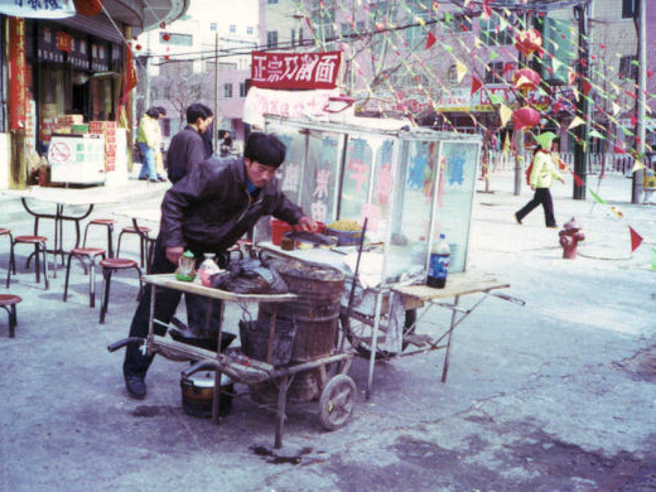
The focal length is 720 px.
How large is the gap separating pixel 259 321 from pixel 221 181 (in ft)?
3.06

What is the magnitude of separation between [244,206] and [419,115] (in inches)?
1266

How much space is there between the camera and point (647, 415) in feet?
17.2

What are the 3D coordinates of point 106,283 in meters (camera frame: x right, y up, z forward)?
(-2.06, -0.35, 6.74)

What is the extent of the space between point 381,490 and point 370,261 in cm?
189

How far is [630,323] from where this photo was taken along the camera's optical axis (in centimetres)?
774

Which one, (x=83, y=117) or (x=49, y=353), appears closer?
(x=49, y=353)

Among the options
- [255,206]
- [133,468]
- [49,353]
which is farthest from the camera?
[49,353]

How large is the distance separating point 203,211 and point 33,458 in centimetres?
181

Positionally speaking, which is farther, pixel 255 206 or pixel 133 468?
pixel 255 206

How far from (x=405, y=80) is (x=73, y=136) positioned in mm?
25083

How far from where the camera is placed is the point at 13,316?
20.5 ft

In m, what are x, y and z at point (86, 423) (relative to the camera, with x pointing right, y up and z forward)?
(-1.51, -1.11, 4.54)

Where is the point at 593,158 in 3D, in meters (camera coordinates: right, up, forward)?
(14.05, 4.64, 38.42)

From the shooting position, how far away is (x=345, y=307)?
17.5 ft

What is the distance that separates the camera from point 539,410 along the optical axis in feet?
17.2

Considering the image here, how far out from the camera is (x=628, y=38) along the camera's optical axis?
39335 mm

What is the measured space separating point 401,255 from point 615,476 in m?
1.99

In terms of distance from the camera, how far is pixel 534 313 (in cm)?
804

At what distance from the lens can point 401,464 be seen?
4.21m

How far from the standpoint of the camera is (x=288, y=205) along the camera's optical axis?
5.23m

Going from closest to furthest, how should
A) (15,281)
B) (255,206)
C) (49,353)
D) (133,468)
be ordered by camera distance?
(133,468) < (255,206) < (49,353) < (15,281)
